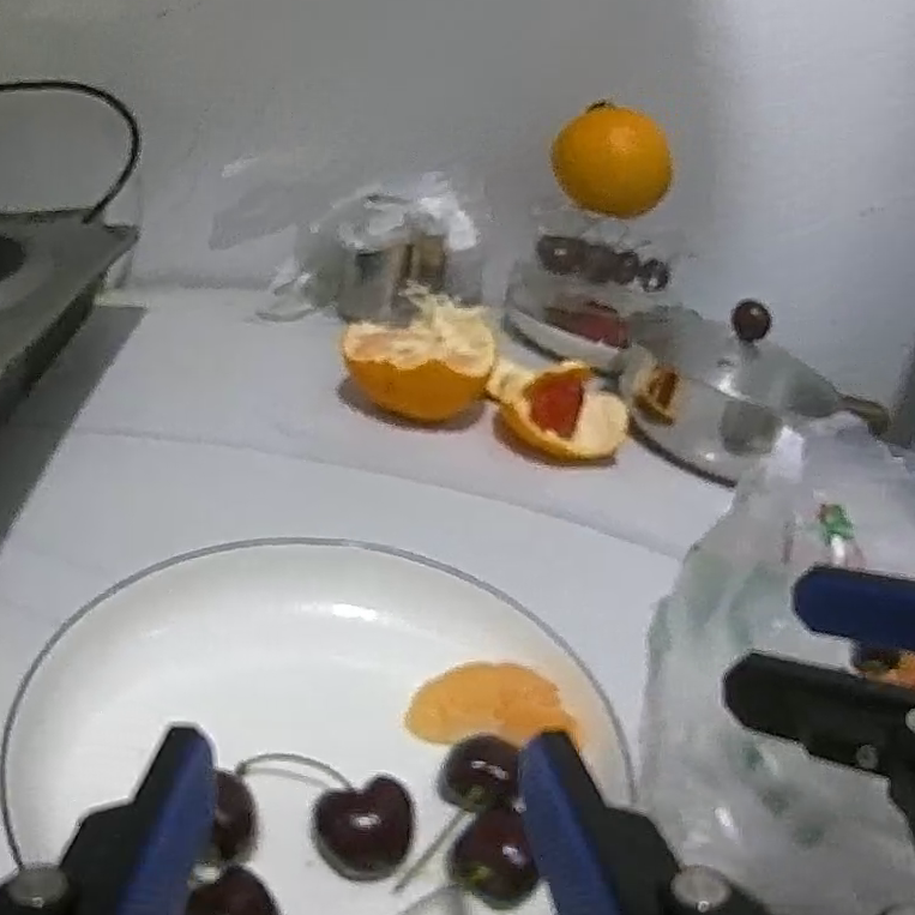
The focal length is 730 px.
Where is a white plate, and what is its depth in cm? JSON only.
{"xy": [250, 631], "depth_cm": 26.2}
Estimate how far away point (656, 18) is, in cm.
50.3
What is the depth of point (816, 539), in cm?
28.8
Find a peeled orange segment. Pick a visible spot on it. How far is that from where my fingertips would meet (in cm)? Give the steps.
Where the fingertips would meet: pixel (359, 756), depth: about 13.1 cm
Peeled orange segment: pixel (495, 703), depth: about 23.3 cm
Ahead = object depth - fingertip depth = 23.3 - 13.1 = 10.2 cm
Right of the fingertips: about 4.4 cm
Down from the fingertips: about 1.0 cm
Straight-line distance = sqrt(ahead^2 + right^2 + down^2) = sqrt(10.2^2 + 4.4^2 + 1.0^2) = 11.2 cm
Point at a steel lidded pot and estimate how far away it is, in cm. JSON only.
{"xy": [741, 391], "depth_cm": 43.3}
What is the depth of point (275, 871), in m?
0.194
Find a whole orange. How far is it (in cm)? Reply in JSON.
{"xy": [612, 160], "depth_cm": 45.8}
